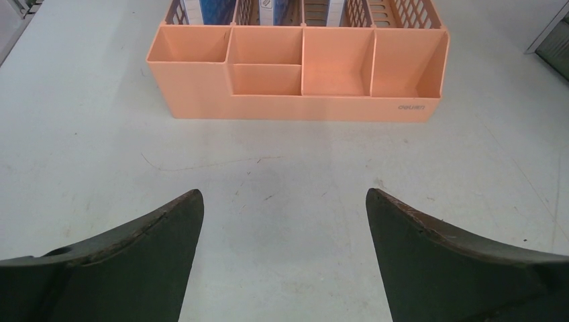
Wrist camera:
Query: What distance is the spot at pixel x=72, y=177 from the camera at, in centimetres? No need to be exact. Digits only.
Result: 32
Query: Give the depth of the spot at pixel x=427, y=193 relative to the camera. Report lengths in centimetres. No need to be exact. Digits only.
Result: 31
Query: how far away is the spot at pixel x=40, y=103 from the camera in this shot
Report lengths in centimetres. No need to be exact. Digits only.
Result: 38
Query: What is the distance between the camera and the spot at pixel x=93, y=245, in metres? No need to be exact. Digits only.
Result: 0.08
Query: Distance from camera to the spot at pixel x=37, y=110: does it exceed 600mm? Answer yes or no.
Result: no
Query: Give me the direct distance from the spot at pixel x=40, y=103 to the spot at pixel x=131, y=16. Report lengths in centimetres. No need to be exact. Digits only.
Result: 21
